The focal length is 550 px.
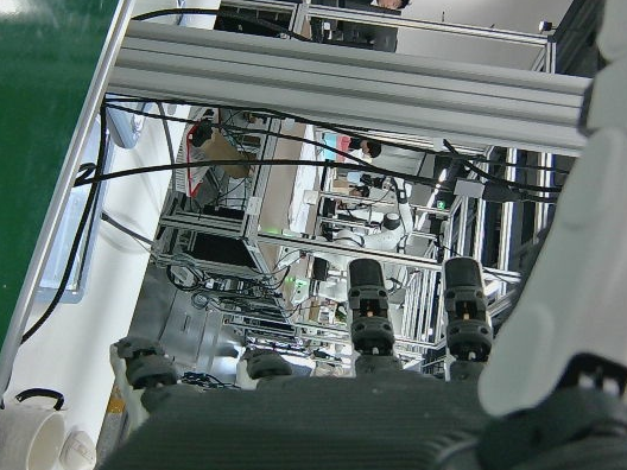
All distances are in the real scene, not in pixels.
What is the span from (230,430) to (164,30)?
45.4 centimetres

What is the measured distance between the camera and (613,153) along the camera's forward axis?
4.71 inches

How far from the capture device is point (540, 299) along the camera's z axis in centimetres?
9.2

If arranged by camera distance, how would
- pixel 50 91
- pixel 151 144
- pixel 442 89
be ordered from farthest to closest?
pixel 151 144, pixel 442 89, pixel 50 91

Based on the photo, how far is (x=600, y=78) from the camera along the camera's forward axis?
133mm

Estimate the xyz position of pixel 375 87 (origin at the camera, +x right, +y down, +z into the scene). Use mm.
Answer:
(52, -125, 461)

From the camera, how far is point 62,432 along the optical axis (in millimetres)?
746

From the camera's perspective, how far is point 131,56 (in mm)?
479

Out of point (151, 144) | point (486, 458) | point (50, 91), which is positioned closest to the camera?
point (486, 458)

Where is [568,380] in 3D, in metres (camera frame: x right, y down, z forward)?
(0.040, 0.023, 0.085)

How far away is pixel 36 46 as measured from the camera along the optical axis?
25.0 cm

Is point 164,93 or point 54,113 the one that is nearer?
point 54,113

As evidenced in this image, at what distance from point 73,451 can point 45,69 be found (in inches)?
34.24

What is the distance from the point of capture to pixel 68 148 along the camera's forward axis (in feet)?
0.972

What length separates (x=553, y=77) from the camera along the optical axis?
457 millimetres

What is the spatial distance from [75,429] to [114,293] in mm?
242

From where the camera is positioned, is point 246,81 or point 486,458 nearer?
point 486,458

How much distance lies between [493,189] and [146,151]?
76.9 centimetres

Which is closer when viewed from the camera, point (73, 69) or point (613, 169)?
point (613, 169)

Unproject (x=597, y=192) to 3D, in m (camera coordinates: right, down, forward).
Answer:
(0.062, -0.009, 0.119)

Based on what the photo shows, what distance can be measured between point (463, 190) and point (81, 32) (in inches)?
12.74

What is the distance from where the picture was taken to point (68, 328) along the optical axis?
2.901 ft
